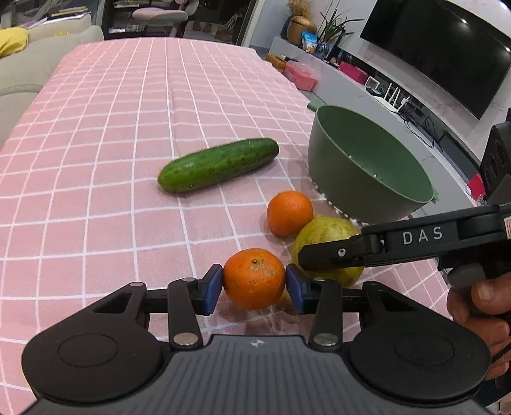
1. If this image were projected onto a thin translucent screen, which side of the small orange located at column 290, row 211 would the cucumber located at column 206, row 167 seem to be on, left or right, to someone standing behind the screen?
right
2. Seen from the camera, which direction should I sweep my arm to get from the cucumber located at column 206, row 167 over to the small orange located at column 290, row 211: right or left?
right
